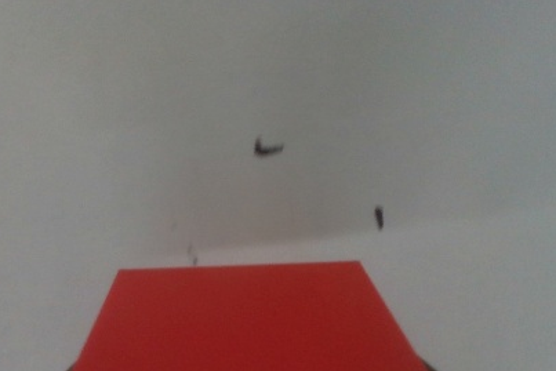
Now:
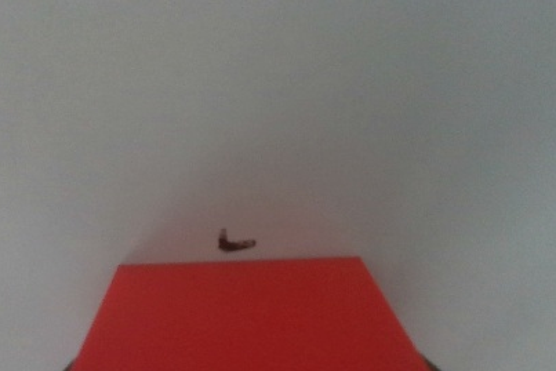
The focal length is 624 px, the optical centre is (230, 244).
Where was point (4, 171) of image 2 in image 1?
[91, 102]
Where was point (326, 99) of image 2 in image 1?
[330, 37]
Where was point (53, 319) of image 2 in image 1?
[127, 219]
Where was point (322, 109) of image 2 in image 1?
[328, 45]
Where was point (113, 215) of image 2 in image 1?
[172, 134]
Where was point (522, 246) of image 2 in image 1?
[490, 148]
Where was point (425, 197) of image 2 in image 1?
[411, 112]
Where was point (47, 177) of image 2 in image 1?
[122, 105]
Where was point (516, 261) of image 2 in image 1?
[487, 161]
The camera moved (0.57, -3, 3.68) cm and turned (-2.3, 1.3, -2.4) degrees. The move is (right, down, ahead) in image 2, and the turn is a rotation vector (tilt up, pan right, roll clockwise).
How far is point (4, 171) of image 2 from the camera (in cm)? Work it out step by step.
In image 1: (91, 102)
Lens distortion: small
With the camera's turn undone = (91, 102) rotated by (2.3, -1.3, 2.4) degrees = (81, 68)
Disparity in y = 68 − 171 = -103 px
Pixels from centre = 68 − 244 = -176 px
Depth = (focal length × move down − pixels from centre × move ahead) ÷ disparity = (624 × (-3) − (-176) × 3.68) ÷ (-103) = (-1872 − (-647.68)) ÷ (-103) = -1224.32 ÷ (-103) = 11.9 cm
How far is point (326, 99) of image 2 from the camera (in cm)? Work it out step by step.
In image 1: (330, 37)
Lens distortion: small
With the camera's turn undone = (330, 37) rotated by (2.3, -1.3, 2.4) degrees = (326, 14)
Disparity in y = 14 − 99 = -85 px
Pixels from centre = 14 − 244 = -230 px
Depth = (focal length × move down − pixels from centre × move ahead) ÷ disparity = (624 × (-3) − (-230) × 3.68) ÷ (-85) = (-1872 − (-846.4)) ÷ (-85) = -1025.6 ÷ (-85) = 12.1 cm
